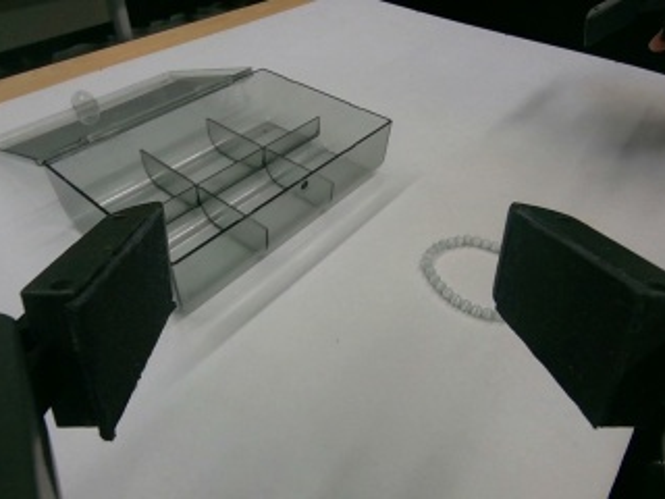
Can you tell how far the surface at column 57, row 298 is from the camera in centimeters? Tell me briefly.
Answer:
Depth: 6.6 centimeters.
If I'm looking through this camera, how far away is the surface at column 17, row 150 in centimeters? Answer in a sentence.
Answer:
Its depth is about 32.7 centimeters.
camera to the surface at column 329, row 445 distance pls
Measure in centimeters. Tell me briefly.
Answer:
About 19.1 centimeters from the camera.
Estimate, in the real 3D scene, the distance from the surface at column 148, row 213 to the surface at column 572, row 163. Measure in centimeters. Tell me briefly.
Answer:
Estimated: 35.9 centimeters.
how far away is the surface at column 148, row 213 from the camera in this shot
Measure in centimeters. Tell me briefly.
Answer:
Approximately 9.6 centimeters.
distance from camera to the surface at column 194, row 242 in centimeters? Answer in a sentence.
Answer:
It's about 27.0 centimeters away.
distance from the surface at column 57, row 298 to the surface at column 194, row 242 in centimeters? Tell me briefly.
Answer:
Somewhere around 20.9 centimeters.
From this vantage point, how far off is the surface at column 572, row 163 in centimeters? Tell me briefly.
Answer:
Maybe 36.7 centimeters.
